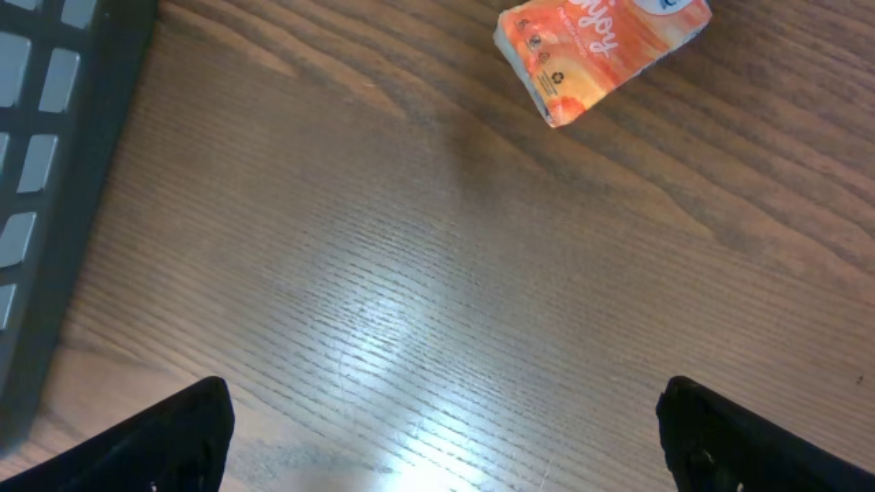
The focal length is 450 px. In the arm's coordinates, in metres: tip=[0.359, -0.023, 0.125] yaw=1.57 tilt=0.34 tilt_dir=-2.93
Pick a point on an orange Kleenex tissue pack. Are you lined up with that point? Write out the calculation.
Orange Kleenex tissue pack: at (579, 45)
Going straight down, the gripper lands at: (459, 279)
Offset right in the image: about 0.047 m
Offset up in the image: about 0.104 m
Image right, in the arm's axes = (cos(yaw), sin(yaw)) = (cos(1.57), sin(1.57)) = (0.001, 1.000)
Image up, in the arm's axes = (-sin(yaw), cos(yaw)) = (-1.000, 0.001)
Move = offset right * image right + offset up * image up = 0.047 * (0.001, 1.000) + 0.104 * (-1.000, 0.001) = (-0.104, 0.047) m
Goal = tip + move = (0.359, -0.023) + (-0.104, 0.047) = (0.255, 0.024) m
Length of the move = sqrt((-0.104)^2 + 0.047^2) = 0.114 m
Lined up (within 0.02 m)? 0.114 >= 0.02, so no
